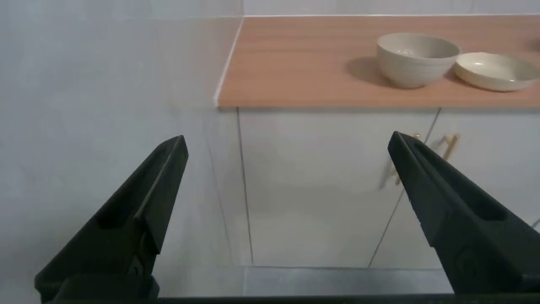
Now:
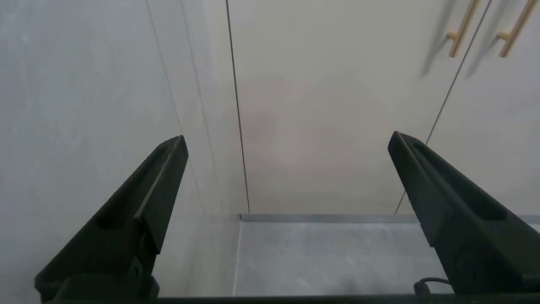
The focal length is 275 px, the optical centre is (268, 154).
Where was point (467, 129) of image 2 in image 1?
[414, 224]
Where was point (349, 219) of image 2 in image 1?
[334, 265]
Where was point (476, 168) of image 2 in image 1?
[425, 245]
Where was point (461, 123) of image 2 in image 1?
[410, 221]
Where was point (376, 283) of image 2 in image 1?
out of view
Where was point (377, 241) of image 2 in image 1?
[356, 285]
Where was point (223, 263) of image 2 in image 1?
out of view
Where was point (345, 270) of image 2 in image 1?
out of view
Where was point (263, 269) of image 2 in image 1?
out of view
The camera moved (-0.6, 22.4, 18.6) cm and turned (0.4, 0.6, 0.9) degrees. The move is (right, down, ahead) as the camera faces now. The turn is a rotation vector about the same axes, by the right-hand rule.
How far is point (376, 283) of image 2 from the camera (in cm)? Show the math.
Same point in image 1: out of view, so can't triangulate
Depth: about 71.9 cm
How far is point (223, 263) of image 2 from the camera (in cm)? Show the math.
Same point in image 1: out of view, so can't triangulate
Depth: about 57.6 cm
